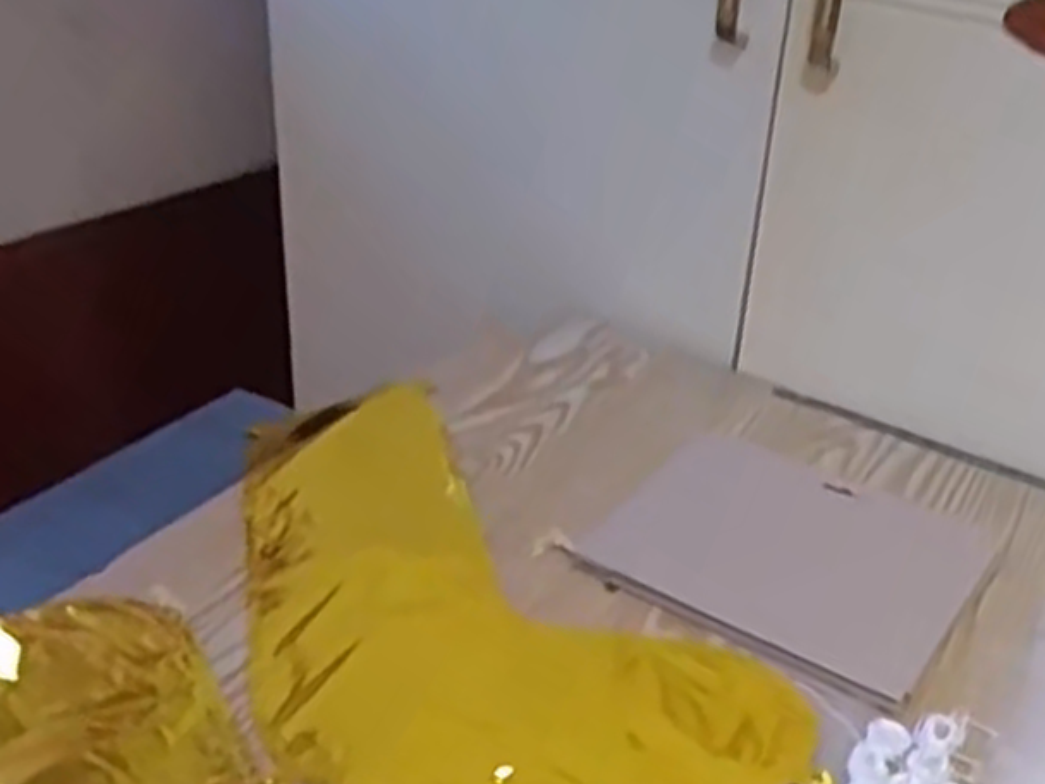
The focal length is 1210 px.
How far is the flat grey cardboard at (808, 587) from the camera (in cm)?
68.5
